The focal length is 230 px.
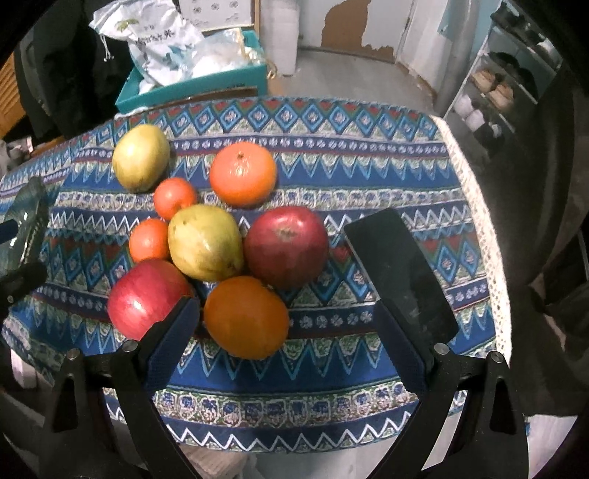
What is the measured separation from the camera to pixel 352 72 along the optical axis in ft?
3.37

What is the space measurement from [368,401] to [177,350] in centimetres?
15.9

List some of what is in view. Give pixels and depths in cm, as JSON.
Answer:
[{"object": "black phone", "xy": [399, 273], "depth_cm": 19.8}, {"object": "separate pear", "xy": [141, 157], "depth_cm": 19.2}, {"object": "patterned blue tablecloth", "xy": [331, 154], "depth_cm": 26.2}]

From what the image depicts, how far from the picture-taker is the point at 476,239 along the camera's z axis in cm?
20.5

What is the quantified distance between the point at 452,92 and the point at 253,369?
1.40m

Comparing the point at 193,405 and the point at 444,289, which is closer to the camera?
the point at 193,405

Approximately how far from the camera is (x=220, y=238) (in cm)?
16.2

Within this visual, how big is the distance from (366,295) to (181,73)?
57.4cm

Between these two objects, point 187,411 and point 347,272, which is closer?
point 187,411

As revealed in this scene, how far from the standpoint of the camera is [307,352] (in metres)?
0.17

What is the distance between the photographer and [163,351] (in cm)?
7.2

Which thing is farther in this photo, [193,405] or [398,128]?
[398,128]

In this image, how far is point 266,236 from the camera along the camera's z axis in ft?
0.55

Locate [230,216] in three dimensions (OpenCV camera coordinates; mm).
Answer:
(-44, -17, 180)

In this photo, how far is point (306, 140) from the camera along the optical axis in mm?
264

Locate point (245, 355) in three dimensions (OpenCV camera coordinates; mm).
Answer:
(-26, 78, 136)

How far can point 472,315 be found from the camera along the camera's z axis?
6.96 inches

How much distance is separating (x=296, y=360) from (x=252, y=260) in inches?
3.59
